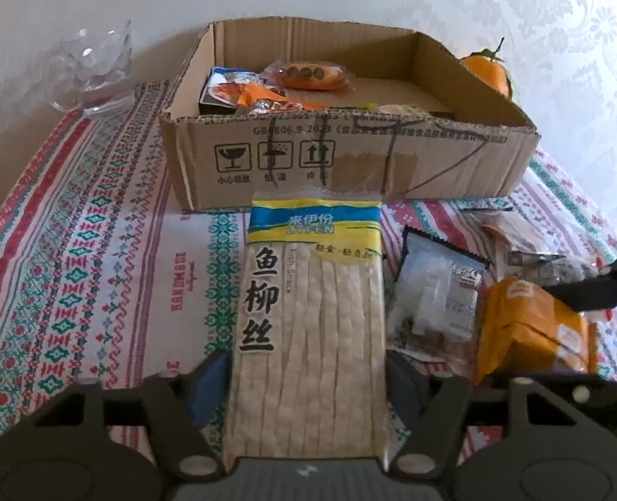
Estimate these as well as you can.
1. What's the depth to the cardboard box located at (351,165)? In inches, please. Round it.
9 in
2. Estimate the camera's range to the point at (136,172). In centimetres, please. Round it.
26 cm
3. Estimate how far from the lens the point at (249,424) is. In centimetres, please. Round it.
12 cm
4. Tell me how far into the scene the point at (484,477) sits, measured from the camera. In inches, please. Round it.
2 in
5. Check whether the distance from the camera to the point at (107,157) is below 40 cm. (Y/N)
Y
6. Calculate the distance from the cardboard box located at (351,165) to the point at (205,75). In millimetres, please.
195 mm
